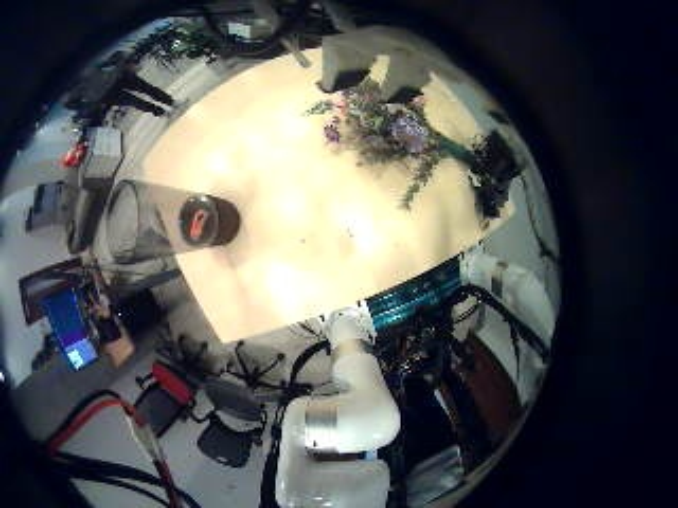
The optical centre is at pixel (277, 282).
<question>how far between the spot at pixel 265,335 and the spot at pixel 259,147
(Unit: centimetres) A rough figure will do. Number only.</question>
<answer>134</answer>
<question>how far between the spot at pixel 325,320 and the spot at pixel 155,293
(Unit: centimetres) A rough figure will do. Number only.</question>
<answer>200</answer>
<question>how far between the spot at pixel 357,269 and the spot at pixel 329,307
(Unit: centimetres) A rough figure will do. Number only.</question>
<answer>11</answer>
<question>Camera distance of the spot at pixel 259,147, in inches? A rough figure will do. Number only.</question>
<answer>12</answer>
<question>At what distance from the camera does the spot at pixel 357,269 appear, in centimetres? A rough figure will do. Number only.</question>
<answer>33</answer>
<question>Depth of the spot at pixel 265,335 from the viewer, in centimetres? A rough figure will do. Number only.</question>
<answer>137</answer>
